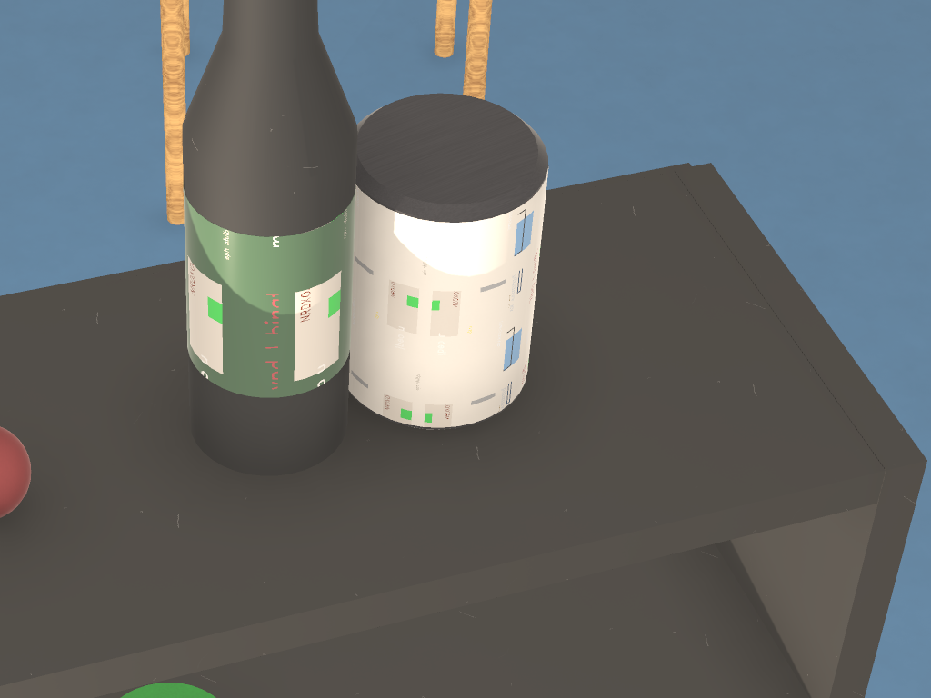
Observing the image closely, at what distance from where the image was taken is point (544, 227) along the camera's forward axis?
1.003m

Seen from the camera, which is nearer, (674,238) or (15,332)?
(15,332)

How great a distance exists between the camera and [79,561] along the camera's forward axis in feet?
2.781

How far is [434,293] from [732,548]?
0.265 m

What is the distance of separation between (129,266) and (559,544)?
2247mm

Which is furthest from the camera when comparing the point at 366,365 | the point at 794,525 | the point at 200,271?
the point at 794,525

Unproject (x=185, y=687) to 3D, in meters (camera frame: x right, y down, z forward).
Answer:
(-0.115, 0.139, 0.975)

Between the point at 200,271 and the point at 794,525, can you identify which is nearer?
the point at 200,271

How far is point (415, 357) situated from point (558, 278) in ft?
0.392

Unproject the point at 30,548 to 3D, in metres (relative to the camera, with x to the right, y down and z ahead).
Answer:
(-0.156, 0.071, 0.851)

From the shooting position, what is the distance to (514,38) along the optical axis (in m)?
3.491

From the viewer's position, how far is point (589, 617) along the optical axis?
1041 millimetres

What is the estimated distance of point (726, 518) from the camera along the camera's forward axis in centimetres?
89.0

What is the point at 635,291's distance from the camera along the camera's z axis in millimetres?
976

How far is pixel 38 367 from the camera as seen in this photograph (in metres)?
0.921

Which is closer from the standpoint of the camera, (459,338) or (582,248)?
(459,338)

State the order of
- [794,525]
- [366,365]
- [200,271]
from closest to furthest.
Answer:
[200,271], [366,365], [794,525]

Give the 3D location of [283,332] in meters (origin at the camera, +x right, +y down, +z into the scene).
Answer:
(-0.064, -0.006, 0.838)

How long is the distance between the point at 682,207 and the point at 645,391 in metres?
0.119

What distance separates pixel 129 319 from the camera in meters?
0.945

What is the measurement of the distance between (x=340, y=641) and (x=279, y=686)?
0.036m

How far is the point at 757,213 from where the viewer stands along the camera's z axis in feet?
10.557

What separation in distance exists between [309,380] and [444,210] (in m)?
0.081
